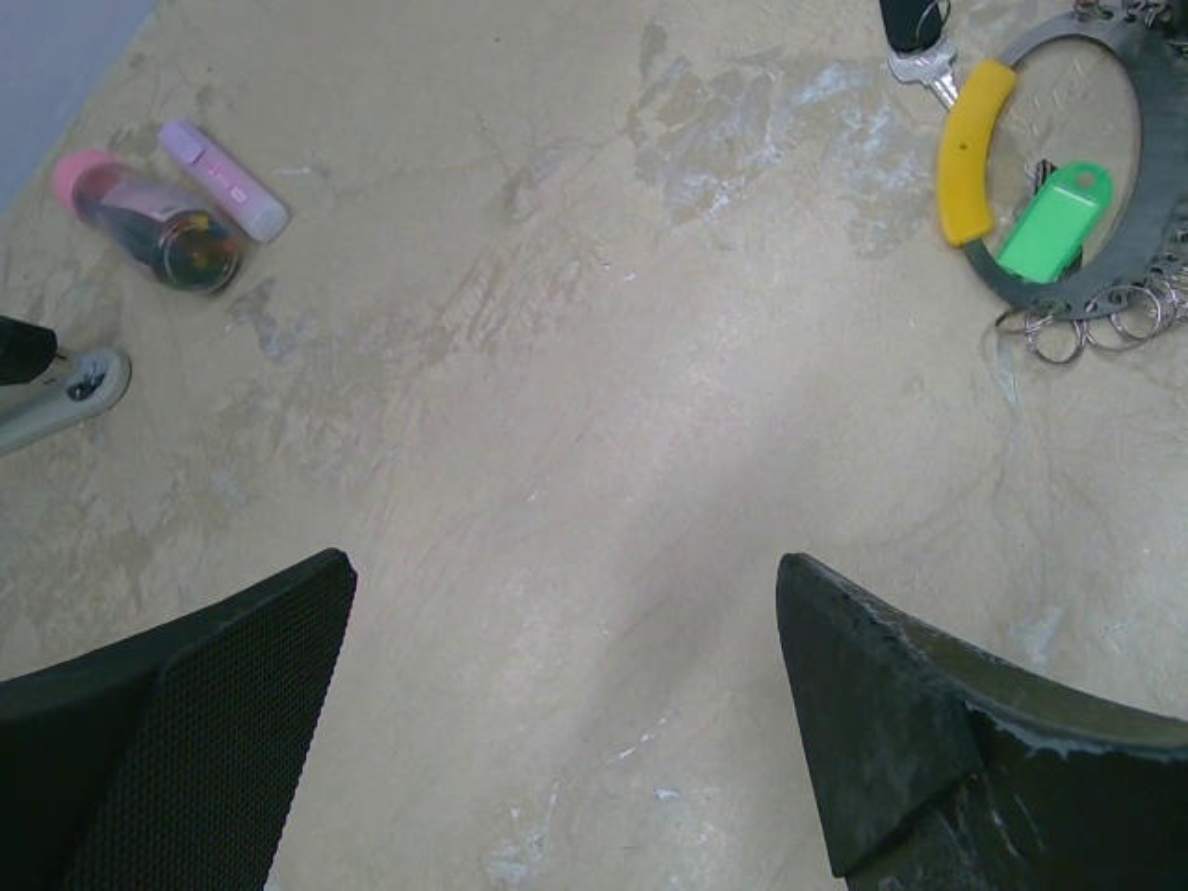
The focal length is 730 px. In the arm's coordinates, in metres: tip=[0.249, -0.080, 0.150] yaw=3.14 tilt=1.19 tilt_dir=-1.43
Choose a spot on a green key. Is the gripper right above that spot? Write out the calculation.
Green key: pixel (1062, 214)
Going straight down, the gripper lands at: (701, 631)
Error right in the picture ~ 0.142 m
Error up in the picture ~ 0.139 m
Picture right, in the arm's axes = (cos(yaw), sin(yaw)) = (cos(3.14), sin(3.14)) = (-1.000, 0.002)
Picture up, in the arm's axes = (-sin(yaw), cos(yaw)) = (-0.002, -1.000)
Move = error right * picture right + error up * picture up = 0.142 * (-1.000, 0.002) + 0.139 * (-0.002, -1.000) = (-0.142, -0.139) m
New position = tip + move = (0.249, -0.080) + (-0.142, -0.139) = (0.107, -0.219) m
Length of the move = sqrt((-0.142)**2 + (-0.139)**2) = 0.199 m
Lined up (within 0.02 m)? 0.199 >= 0.02, so no
